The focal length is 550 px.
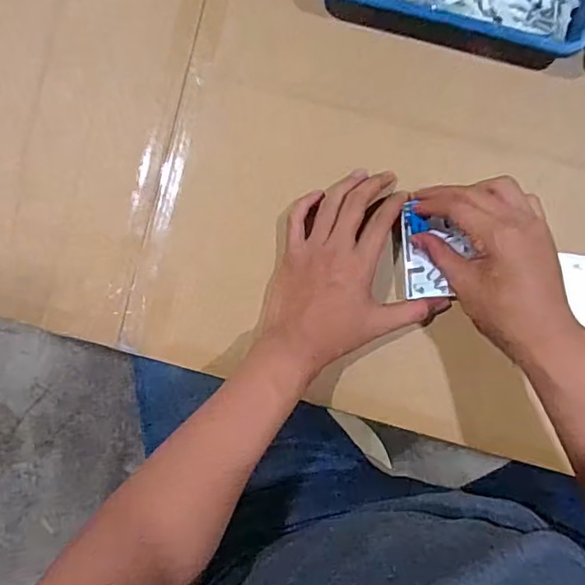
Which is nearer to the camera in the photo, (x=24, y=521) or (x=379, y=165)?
(x=379, y=165)

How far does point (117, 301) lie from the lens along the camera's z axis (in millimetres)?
514

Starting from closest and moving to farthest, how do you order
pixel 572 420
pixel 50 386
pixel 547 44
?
1. pixel 572 420
2. pixel 547 44
3. pixel 50 386

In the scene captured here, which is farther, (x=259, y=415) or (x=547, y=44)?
(x=547, y=44)

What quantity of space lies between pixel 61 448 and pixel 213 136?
1028 mm

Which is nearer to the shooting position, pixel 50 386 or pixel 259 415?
pixel 259 415

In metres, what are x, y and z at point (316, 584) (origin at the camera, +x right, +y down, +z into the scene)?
(0.012, 0.173, 0.323)

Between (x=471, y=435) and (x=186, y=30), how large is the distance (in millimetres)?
460

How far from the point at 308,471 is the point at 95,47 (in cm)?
43.8

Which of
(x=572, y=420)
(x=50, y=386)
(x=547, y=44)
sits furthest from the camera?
(x=50, y=386)

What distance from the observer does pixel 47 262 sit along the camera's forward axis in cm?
52.3

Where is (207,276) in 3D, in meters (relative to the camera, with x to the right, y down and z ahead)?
(-0.084, -0.015, 0.520)

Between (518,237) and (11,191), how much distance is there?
0.454 metres

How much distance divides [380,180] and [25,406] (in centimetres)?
108.9

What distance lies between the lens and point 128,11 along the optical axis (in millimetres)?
508

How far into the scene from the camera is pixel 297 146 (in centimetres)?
50.8

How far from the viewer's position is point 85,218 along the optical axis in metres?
0.521

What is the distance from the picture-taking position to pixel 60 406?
49.20 inches

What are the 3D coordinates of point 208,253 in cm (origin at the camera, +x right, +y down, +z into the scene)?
(-8.3, -3.6, 52.1)

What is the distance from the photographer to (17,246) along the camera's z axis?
52.2 centimetres

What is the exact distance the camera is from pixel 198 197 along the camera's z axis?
519 mm

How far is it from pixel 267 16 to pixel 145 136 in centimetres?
15.5

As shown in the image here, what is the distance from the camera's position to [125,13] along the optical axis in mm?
508
